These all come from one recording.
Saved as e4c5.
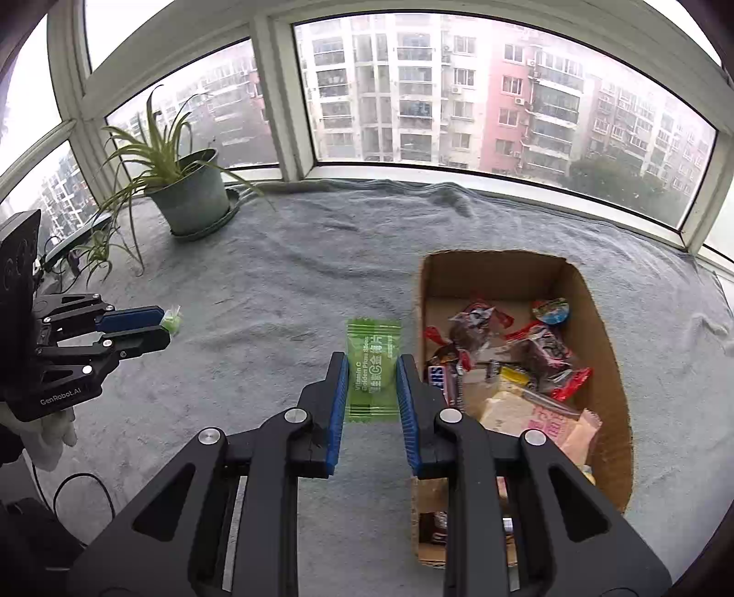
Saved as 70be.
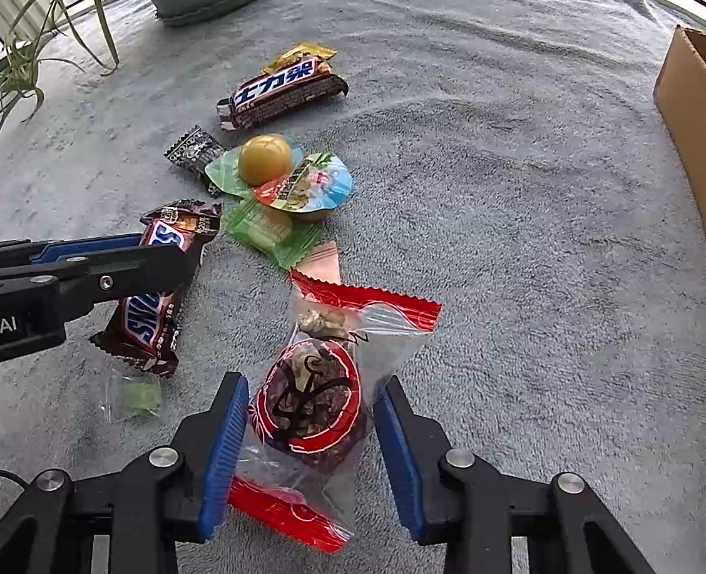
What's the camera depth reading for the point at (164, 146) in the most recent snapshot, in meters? 0.219
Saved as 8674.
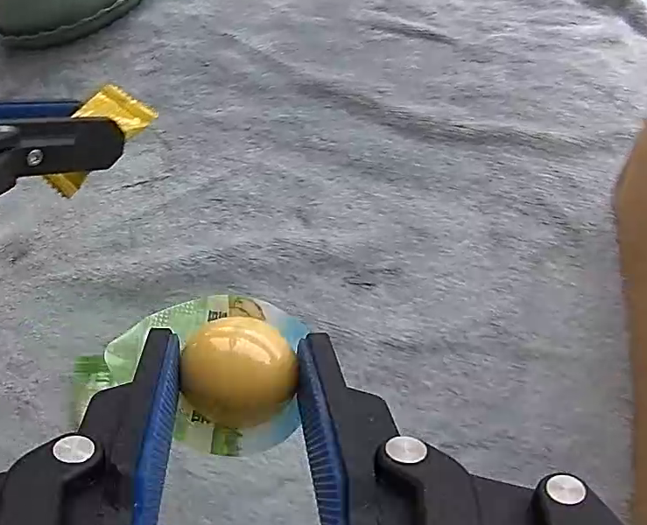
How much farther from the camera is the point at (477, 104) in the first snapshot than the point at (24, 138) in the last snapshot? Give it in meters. 0.209
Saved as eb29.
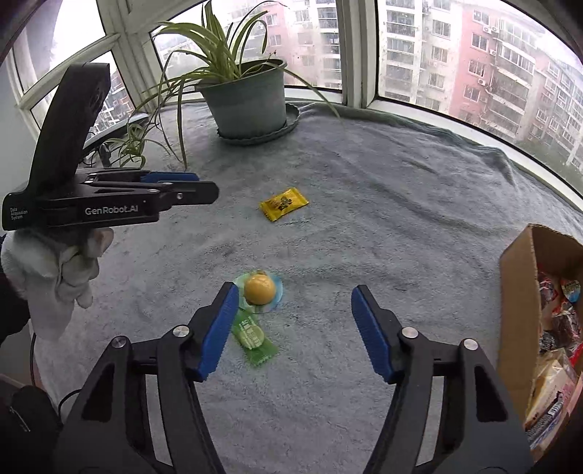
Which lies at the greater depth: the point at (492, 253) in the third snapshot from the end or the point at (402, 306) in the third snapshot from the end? point at (492, 253) in the third snapshot from the end
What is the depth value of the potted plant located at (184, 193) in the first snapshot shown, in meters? 0.360
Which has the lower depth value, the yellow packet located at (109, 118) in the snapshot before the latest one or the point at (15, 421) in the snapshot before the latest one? yellow packet located at (109, 118) in the snapshot before the latest one
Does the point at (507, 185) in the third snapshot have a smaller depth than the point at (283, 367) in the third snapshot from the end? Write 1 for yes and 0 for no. 0
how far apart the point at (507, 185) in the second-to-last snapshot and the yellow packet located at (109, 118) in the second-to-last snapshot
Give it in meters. 0.185
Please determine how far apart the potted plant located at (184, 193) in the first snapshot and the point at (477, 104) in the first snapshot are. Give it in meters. 0.487
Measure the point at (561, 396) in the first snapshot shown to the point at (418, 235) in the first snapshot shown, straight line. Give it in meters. 0.270
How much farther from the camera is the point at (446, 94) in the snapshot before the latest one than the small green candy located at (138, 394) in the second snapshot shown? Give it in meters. 0.149
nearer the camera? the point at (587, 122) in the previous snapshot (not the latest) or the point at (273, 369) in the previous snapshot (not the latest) point at (273, 369) in the previous snapshot (not the latest)
